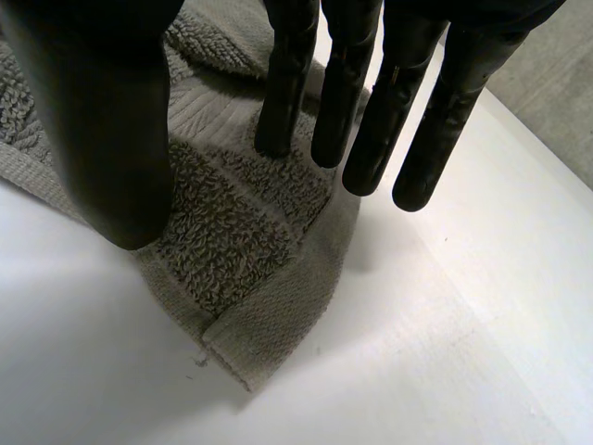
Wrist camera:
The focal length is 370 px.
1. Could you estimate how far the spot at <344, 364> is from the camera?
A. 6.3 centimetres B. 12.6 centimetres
B.
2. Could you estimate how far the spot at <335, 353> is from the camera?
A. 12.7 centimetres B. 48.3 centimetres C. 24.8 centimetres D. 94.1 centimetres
A.
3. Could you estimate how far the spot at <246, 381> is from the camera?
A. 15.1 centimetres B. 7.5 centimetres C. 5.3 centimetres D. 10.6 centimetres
D.
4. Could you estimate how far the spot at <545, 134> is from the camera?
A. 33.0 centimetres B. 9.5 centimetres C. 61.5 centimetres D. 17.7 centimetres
C.
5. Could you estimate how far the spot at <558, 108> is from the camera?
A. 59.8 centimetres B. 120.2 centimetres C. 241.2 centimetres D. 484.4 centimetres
A.
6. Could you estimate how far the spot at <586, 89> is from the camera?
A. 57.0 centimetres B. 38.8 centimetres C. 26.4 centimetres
A.
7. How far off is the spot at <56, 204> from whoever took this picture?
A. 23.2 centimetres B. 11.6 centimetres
B.
